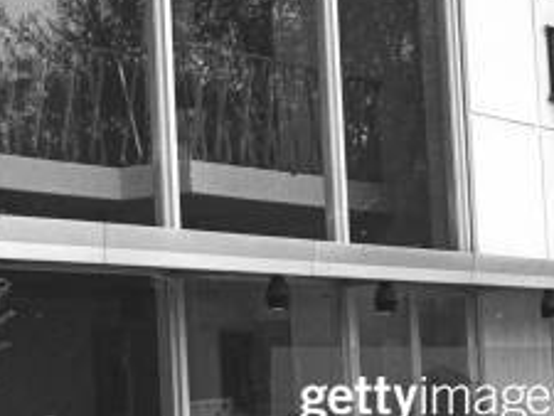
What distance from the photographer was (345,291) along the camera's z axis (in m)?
13.9

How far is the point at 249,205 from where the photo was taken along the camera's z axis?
12703 millimetres

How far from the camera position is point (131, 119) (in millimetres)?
11786

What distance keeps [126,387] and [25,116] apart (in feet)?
6.49

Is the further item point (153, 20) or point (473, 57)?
point (473, 57)

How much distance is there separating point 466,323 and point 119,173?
15.8 ft

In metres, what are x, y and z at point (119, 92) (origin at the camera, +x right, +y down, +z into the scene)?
(-1.05, -0.77, 11.70)

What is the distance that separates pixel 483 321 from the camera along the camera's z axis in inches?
610

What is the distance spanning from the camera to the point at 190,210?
12105 mm

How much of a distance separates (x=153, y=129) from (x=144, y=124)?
8 cm

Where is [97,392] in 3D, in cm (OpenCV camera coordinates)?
(-116, 119, 1128)

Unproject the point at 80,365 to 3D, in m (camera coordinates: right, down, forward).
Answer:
(-1.26, 1.01, 11.14)

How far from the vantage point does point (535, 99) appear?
16.5 meters

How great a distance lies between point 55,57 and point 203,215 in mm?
1703

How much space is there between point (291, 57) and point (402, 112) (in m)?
1.67

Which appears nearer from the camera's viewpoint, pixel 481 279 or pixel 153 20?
pixel 153 20

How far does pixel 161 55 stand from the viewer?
1206 cm

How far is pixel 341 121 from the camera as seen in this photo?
45.7ft

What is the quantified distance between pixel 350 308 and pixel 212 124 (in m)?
2.23

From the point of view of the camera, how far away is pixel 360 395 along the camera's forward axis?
45.6ft
